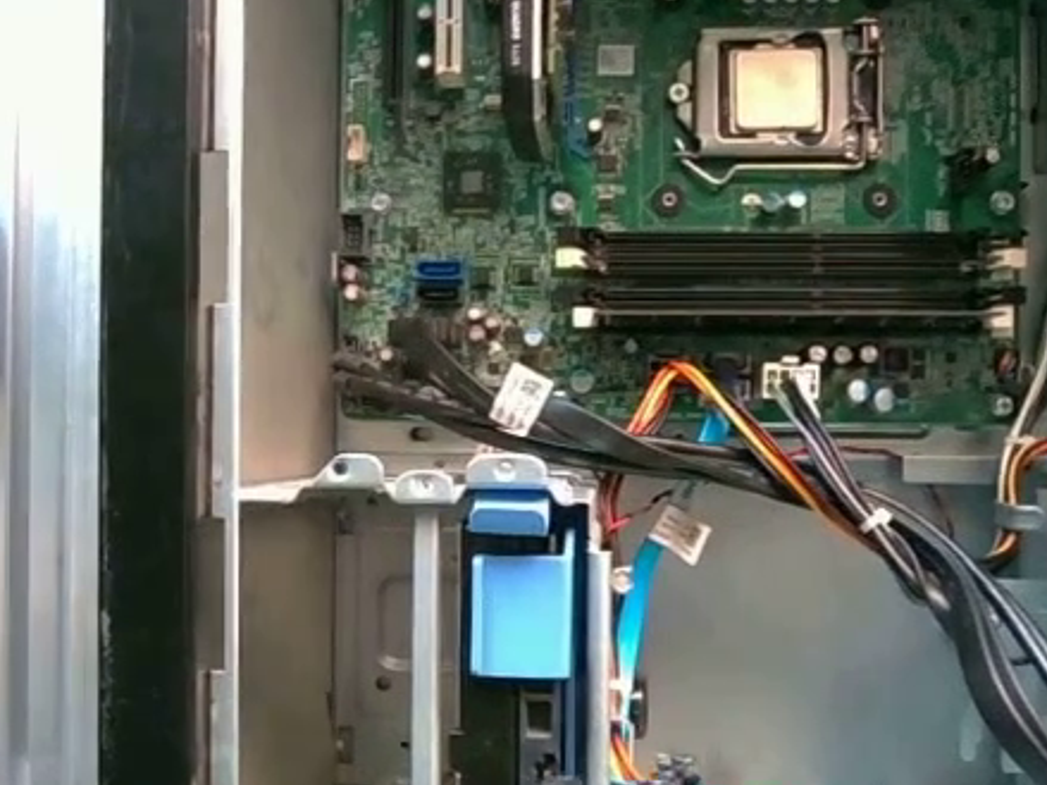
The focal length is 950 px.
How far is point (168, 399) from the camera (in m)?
0.19
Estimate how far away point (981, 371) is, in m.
0.34
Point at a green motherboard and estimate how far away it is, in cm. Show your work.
Position in the image: (752, 175)
Endpoints: (344, 146), (1019, 146)
Apparent span = 1019 - 344 = 675 px
Physical span: about 24.2 cm
Distance = focal length * physical span / apparent span = 950 * 24.2 / 675 = 34.1 cm
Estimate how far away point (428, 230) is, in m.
0.34
